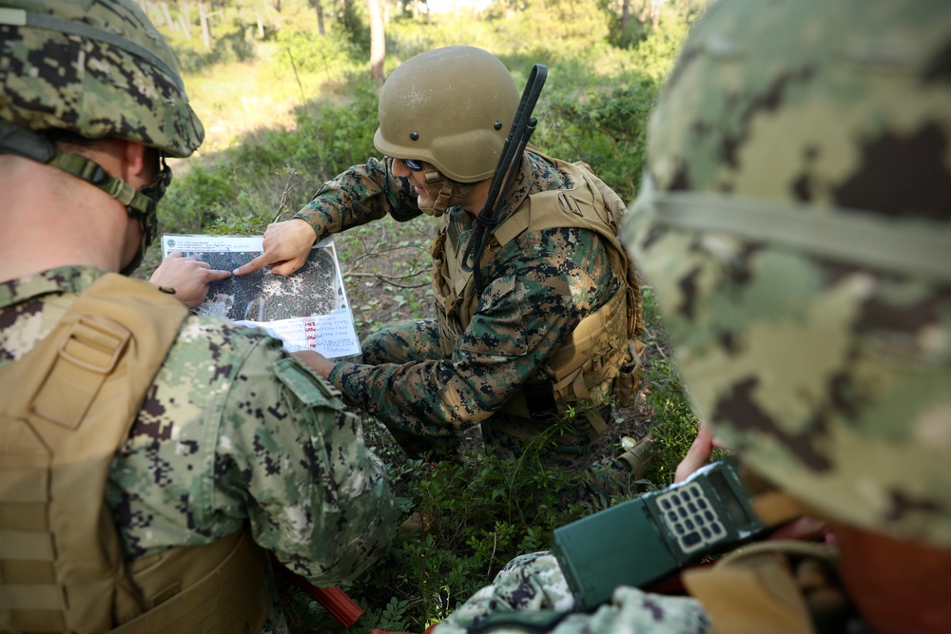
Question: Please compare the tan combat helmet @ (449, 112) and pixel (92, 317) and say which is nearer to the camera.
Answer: pixel (92, 317)

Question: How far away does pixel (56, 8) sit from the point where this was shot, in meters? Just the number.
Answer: 0.837

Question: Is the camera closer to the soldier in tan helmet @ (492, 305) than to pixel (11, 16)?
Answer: No.

